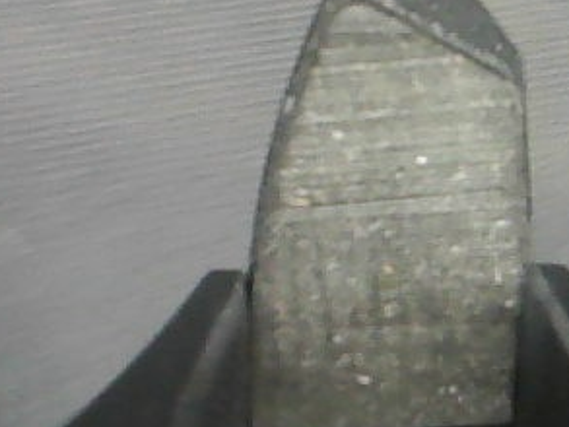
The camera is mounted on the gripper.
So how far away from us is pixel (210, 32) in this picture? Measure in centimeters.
23.4 cm
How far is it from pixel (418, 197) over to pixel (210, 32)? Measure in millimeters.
133 mm
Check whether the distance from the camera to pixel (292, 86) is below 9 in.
yes
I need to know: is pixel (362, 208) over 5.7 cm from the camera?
yes
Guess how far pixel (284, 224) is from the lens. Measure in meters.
0.115 m
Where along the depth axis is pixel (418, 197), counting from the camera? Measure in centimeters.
11.4 cm
